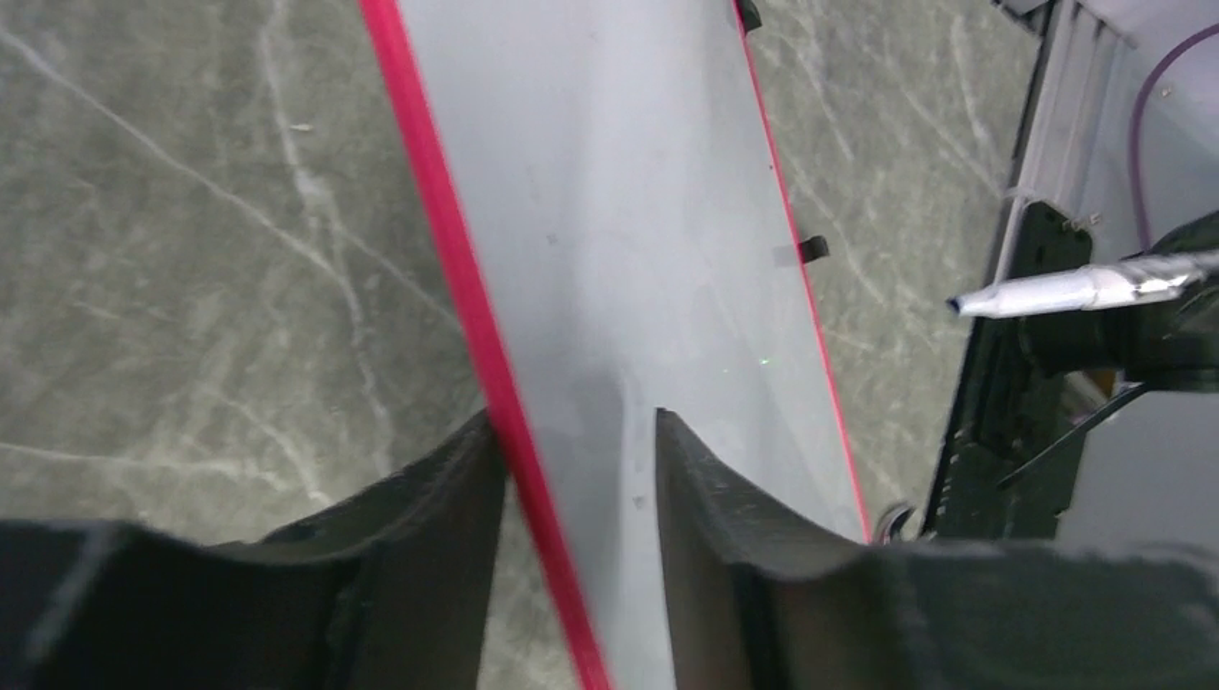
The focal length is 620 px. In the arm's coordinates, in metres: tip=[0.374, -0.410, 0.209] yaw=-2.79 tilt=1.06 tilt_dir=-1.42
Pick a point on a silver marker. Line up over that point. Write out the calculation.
Silver marker: at (1149, 279)
Spot straight below the gripper: (575, 421)
Error right in the picture ≈ 0.117 m
Error up in the picture ≈ 0.033 m
Picture right, in the arm's axes = (cos(yaw), sin(yaw)) = (cos(-2.79), sin(-2.79)) = (-0.939, -0.344)
Picture up, in the arm's axes = (-sin(yaw), cos(yaw)) = (0.344, -0.939)
Move = error right × picture right + error up × picture up = 0.117 × (-0.939, -0.344) + 0.033 × (0.344, -0.939) = (-0.099, -0.071) m
Target = tip + move = (0.374, -0.410) + (-0.099, -0.071) = (0.275, -0.481) m
Length of the move = √((-0.099)² + (-0.071)²) = 0.122 m
Lined up already (within 0.02 m)? 0.122 ≥ 0.02, so no
